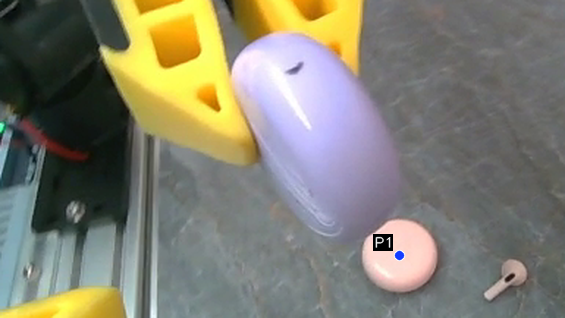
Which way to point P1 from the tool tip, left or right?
Right.
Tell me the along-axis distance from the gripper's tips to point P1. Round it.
9in.
